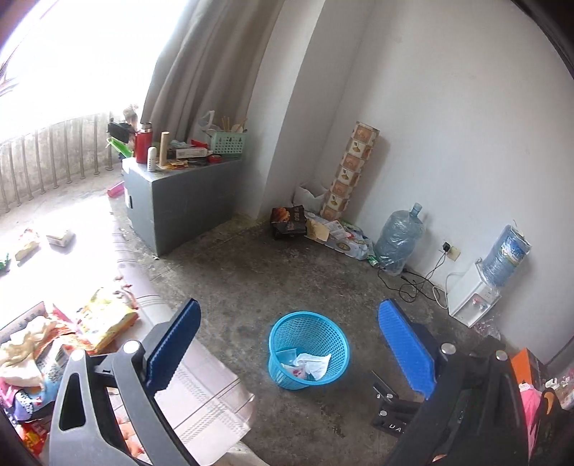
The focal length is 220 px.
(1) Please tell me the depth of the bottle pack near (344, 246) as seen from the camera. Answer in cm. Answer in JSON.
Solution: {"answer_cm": 137}
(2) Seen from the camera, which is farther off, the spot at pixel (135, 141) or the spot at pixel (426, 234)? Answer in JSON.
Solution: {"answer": "spot at pixel (426, 234)"}
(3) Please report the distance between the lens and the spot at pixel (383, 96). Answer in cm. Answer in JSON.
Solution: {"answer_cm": 117}
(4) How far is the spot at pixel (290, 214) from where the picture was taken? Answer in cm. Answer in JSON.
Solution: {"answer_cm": 130}
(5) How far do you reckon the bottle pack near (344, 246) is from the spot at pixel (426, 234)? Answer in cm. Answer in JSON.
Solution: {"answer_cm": 64}
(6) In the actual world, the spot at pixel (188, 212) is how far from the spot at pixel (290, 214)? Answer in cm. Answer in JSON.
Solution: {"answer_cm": 59}
